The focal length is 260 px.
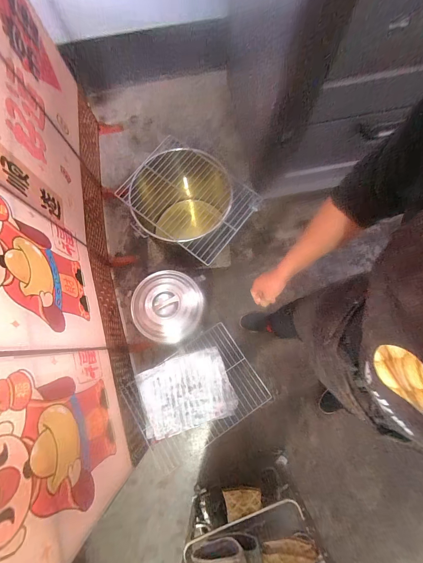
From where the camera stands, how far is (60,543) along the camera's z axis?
0.705 m

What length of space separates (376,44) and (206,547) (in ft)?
5.119

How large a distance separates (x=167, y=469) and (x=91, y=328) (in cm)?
73.7

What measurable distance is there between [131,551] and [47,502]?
3.499ft

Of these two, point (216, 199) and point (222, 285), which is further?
point (222, 285)

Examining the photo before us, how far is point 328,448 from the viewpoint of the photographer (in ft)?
4.366

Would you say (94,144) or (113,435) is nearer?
(113,435)

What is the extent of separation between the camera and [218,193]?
1.184 m

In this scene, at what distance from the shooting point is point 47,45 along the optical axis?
1203 mm

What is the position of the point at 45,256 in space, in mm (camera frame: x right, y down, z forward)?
(-559, -85, 875)

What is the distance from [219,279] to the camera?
1538 mm

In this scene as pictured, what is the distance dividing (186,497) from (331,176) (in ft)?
5.810

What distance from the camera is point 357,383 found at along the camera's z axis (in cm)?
45.1

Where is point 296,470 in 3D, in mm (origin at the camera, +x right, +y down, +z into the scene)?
(416, 926, 1268)

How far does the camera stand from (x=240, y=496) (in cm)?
112.8

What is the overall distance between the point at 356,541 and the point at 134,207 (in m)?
1.819

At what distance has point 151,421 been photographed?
3.599 feet

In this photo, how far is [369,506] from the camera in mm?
1222

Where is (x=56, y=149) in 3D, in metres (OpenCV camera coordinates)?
(-0.711, -0.607, 1.191)

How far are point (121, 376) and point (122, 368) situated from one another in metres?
0.040

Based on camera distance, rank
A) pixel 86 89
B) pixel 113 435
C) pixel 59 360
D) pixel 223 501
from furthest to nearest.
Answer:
pixel 86 89
pixel 223 501
pixel 113 435
pixel 59 360

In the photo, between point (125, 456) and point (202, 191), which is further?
point (202, 191)

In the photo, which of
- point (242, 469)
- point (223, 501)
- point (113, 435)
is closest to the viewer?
point (113, 435)
